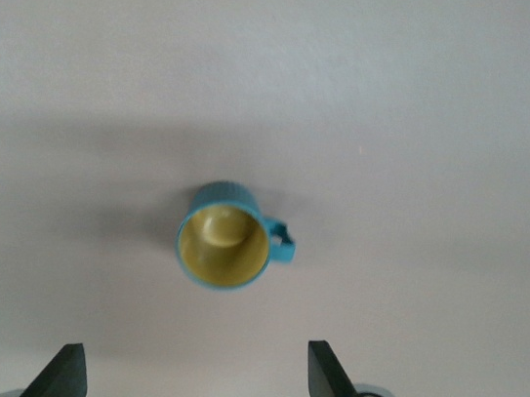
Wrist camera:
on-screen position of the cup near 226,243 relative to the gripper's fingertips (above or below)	Above.
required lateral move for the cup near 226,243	Right.
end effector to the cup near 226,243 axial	23.3 cm.
